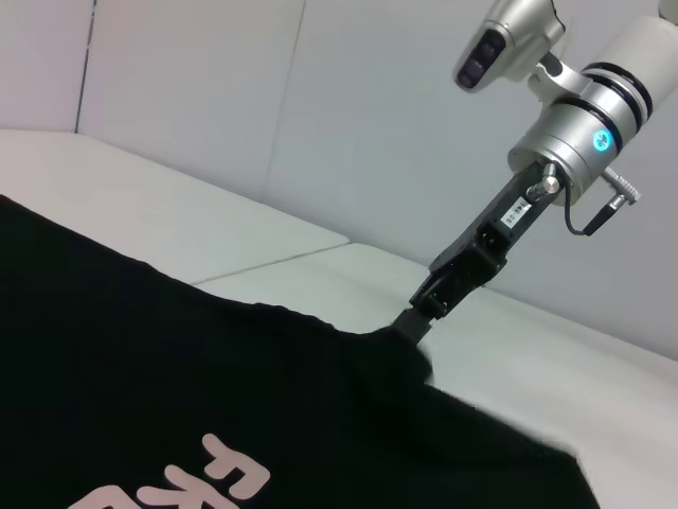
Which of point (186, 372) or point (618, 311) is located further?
point (618, 311)

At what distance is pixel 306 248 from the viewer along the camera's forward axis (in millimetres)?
836

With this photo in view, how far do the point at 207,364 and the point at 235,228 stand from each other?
0.393 meters

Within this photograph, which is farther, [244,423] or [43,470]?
[244,423]

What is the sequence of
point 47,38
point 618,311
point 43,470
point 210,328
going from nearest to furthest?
point 43,470, point 210,328, point 618,311, point 47,38

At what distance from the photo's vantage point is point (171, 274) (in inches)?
24.87

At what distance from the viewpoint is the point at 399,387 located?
49.7cm

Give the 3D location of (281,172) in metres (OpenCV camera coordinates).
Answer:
(-0.078, -0.132, 0.990)

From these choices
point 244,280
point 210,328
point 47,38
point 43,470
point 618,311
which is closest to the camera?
point 43,470

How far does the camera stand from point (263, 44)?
0.970 m

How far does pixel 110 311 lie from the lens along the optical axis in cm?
50.7

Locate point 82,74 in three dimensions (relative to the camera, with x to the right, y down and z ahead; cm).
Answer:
(-41.9, -30.8, 109.4)

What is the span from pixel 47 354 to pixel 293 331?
0.624 feet

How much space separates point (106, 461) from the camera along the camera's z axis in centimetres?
34.2

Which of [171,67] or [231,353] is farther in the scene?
[171,67]

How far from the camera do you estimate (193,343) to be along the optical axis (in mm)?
490

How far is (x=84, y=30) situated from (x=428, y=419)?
913 millimetres

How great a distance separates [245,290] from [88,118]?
63.6 cm

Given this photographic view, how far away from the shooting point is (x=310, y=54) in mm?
943

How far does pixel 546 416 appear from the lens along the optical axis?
1.785ft

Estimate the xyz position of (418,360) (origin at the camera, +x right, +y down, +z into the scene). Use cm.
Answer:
(7.5, 8.7, 55.2)

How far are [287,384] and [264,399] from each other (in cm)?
2.9

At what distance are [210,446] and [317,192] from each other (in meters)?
0.631
